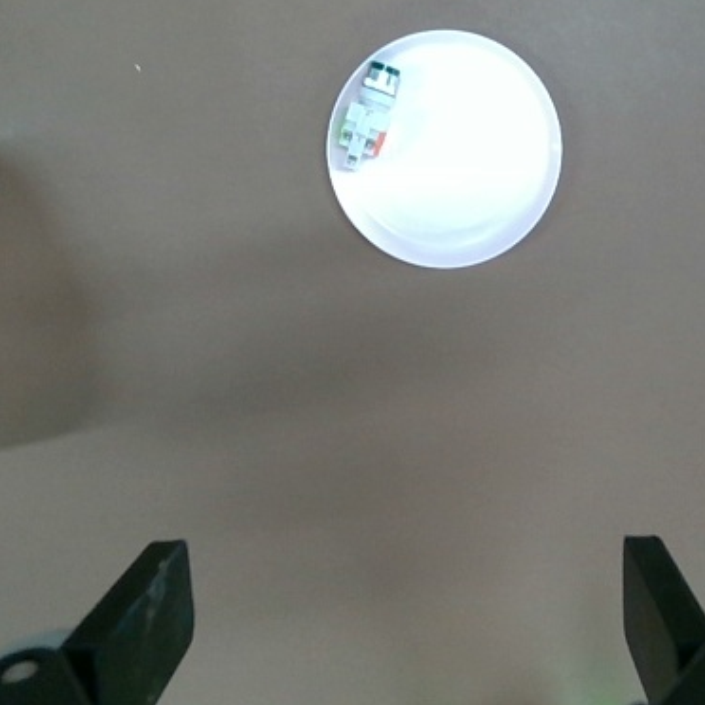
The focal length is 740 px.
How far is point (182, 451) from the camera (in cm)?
64.8
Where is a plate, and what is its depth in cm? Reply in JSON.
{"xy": [457, 186], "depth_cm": 59.6}
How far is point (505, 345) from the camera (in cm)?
62.7
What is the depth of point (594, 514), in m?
0.66
